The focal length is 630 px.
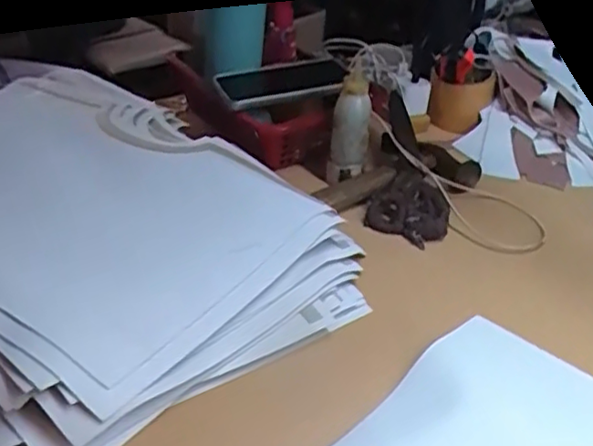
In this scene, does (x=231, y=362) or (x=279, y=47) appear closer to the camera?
(x=231, y=362)

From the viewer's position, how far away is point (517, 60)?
82.7 cm

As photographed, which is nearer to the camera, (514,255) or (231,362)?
(231,362)

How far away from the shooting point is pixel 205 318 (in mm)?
484

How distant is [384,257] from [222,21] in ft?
1.273

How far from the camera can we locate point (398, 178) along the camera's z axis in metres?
0.686

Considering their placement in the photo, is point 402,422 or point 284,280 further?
point 284,280

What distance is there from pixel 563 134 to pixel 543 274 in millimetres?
249

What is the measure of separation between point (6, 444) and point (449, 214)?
44.6 centimetres

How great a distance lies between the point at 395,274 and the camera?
1.975ft

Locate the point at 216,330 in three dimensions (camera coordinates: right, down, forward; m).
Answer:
(-0.061, 0.083, 0.487)

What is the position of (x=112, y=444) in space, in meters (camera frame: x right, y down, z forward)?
(-0.123, 0.148, 0.422)

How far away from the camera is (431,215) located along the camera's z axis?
0.644 metres

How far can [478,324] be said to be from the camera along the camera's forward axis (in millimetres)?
532

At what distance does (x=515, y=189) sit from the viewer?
0.734 meters

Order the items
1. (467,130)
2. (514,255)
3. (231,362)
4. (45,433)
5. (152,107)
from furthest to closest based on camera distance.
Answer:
(467,130)
(152,107)
(514,255)
(231,362)
(45,433)

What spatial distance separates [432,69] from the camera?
0.816 meters

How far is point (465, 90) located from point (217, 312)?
0.486m

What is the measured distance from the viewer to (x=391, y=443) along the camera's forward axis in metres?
0.427

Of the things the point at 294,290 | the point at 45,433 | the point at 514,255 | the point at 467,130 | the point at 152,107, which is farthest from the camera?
the point at 467,130

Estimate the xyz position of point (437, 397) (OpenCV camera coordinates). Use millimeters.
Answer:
(103, 127, 462)

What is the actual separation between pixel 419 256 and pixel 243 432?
239mm

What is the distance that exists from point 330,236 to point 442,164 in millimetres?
207
